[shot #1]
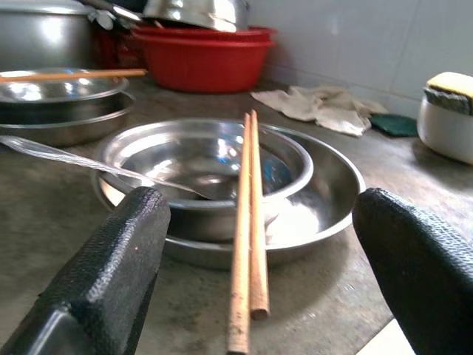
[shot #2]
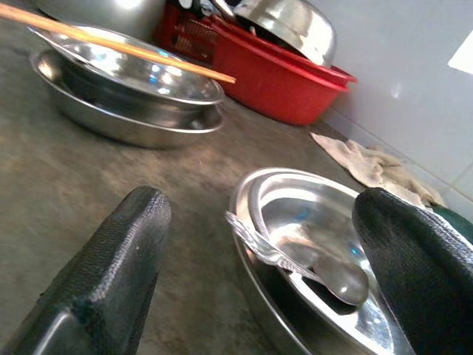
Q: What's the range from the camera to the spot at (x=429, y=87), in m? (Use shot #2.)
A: 0.527 meters
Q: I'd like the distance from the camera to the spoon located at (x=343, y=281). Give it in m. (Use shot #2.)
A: 0.183 meters
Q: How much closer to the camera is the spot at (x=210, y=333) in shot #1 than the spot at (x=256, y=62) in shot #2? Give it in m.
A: 0.321 meters
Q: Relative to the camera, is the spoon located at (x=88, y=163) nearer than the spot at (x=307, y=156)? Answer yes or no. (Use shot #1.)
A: yes
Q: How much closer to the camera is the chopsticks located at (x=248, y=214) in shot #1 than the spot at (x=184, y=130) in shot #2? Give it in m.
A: 0.101 meters
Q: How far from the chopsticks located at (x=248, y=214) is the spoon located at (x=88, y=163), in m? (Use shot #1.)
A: 0.096 meters
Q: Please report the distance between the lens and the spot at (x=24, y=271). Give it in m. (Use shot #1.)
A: 0.163 meters
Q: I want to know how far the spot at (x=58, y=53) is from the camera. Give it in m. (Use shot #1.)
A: 0.544 meters
